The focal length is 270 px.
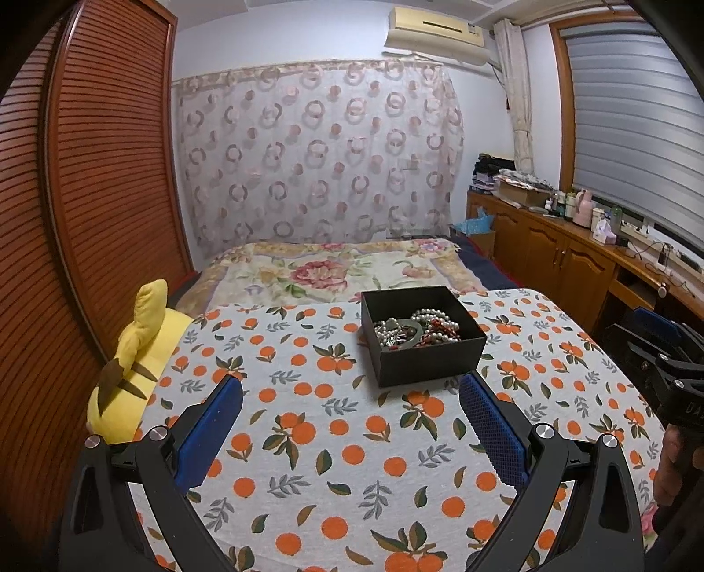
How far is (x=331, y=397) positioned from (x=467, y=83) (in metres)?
2.56

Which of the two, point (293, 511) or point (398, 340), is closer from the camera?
point (293, 511)

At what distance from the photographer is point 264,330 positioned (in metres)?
0.39

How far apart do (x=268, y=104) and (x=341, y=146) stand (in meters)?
0.68

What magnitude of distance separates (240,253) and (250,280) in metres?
0.30

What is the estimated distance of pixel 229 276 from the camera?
1099 millimetres

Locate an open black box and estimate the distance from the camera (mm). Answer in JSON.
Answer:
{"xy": [434, 357], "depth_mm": 280}

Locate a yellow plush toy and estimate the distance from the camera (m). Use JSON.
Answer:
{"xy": [132, 365], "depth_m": 0.407}

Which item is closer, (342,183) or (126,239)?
(126,239)

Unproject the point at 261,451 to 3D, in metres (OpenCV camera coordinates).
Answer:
(-0.088, 0.148, 0.223)

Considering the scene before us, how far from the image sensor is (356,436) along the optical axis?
0.794 ft

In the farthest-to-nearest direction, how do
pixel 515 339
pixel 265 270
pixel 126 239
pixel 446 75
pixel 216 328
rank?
pixel 446 75 > pixel 265 270 > pixel 126 239 > pixel 216 328 > pixel 515 339

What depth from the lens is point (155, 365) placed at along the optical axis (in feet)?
1.48

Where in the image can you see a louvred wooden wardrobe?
(88, 185)

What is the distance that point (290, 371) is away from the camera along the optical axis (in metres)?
0.32

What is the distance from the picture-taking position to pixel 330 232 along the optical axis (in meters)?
2.17

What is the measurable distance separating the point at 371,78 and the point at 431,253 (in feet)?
4.90

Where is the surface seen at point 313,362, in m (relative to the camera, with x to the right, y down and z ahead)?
(-0.048, 0.080, 0.334)

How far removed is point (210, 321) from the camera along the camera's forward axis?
0.41 meters

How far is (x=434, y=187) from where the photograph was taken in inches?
80.46

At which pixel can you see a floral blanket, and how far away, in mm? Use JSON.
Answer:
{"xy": [335, 269], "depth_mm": 1252}
